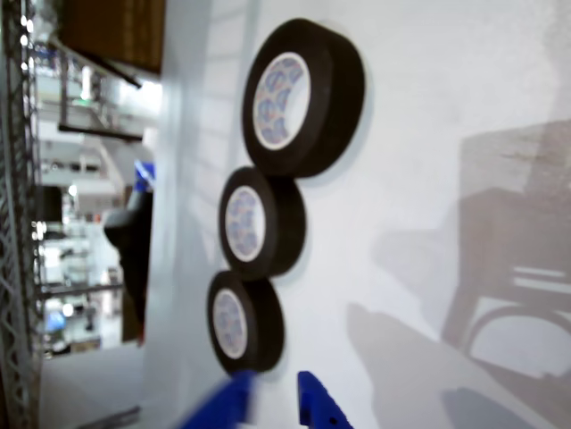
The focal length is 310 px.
camera-to-spot at pixel (417, 307) distance - 11.4 cm
lens-to-spot at pixel (445, 273) distance - 10.5 cm
the spot at pixel (281, 237) depth value - 15.7 cm
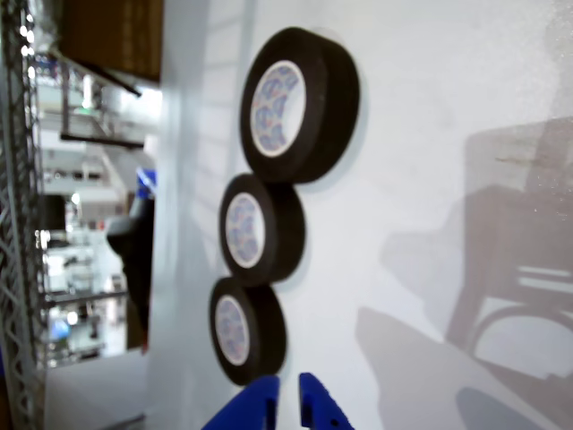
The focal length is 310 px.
camera-to-spot at pixel (406, 305) distance - 11.7 cm
lens-to-spot at pixel (369, 31) distance - 12.4 cm
the spot at pixel (527, 302) depth value - 8.7 cm
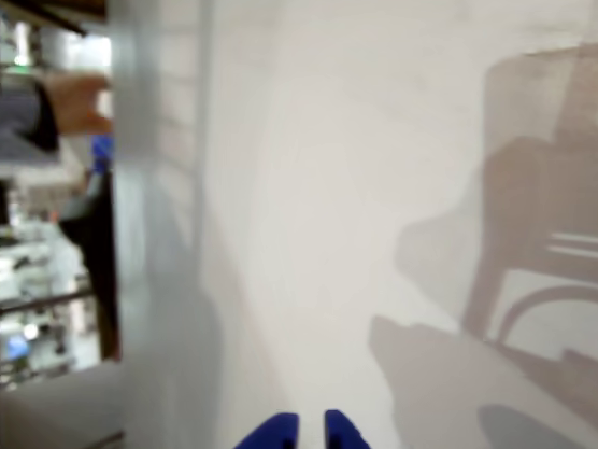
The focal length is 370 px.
camera-to-spot at pixel (290, 400) distance - 18.4 cm
lens-to-spot at pixel (218, 266) distance - 22.4 cm
the spot at pixel (546, 102) depth value - 8.2 cm
